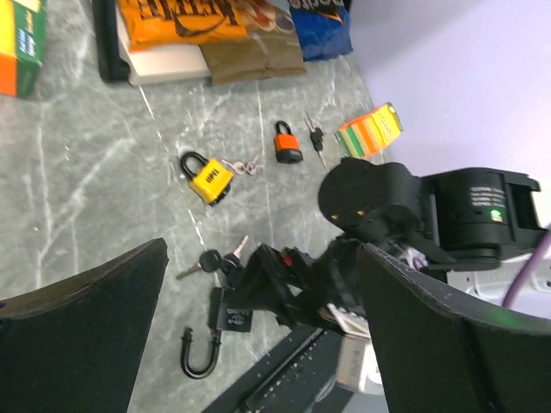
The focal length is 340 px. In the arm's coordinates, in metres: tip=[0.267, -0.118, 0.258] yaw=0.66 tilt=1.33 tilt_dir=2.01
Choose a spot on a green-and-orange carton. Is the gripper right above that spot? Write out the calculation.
Green-and-orange carton: at (21, 16)
Where the gripper would land: (96, 292)
Offset right in the picture ≈ -0.114 m
Offset up in the picture ≈ 0.200 m
Picture right, in the arm's axes = (cos(yaw), sin(yaw)) = (cos(0.66), sin(0.66)) = (0.790, 0.613)
Picture up, in the arm's axes = (-sin(yaw), cos(yaw)) = (-0.613, 0.790)
Move = offset right × picture right + offset up × picture up = -0.114 × (0.790, 0.613) + 0.200 × (-0.613, 0.790) = (-0.213, 0.088) m
New position = tip + move = (0.267, -0.118) + (-0.213, 0.088) = (0.054, -0.030) m
Distance to move = √((-0.213)² + 0.088²) = 0.230 m
Lined up (within 0.02 m)? 0.230 ≥ 0.02, so no
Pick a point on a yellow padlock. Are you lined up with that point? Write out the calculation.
Yellow padlock: at (211, 182)
Where the gripper would land: (96, 292)
Offset right in the picture ≈ 0.098 m
Offset up in the picture ≈ 0.138 m
Picture right, in the arm's axes = (cos(yaw), sin(yaw)) = (cos(0.66), sin(0.66)) = (0.790, 0.613)
Picture up, in the arm's axes = (-sin(yaw), cos(yaw)) = (-0.613, 0.790)
Move = offset right × picture right + offset up × picture up = 0.098 × (0.790, 0.613) + 0.138 × (-0.613, 0.790) = (-0.007, 0.169) m
New position = tip + move = (0.267, -0.118) + (-0.007, 0.169) = (0.260, 0.051) m
Distance to move = √((-0.007)² + 0.169²) = 0.169 m
Lined up (within 0.02 m)? 0.169 ≥ 0.02, so no
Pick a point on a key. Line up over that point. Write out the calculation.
Key: at (211, 258)
Where the gripper would land: (96, 292)
Offset right in the picture ≈ 0.121 m
Offset up in the picture ≈ 0.052 m
Picture right, in the arm's axes = (cos(yaw), sin(yaw)) = (cos(0.66), sin(0.66)) = (0.790, 0.613)
Picture up, in the arm's axes = (-sin(yaw), cos(yaw)) = (-0.613, 0.790)
Move = offset right × picture right + offset up × picture up = 0.121 × (0.790, 0.613) + 0.052 × (-0.613, 0.790) = (0.064, 0.115) m
New position = tip + move = (0.267, -0.118) + (0.064, 0.115) = (0.331, -0.003) m
Distance to move = √(0.064² + 0.115²) = 0.132 m
Already lined up (within 0.02 m)? 0.132 ≥ 0.02, so no
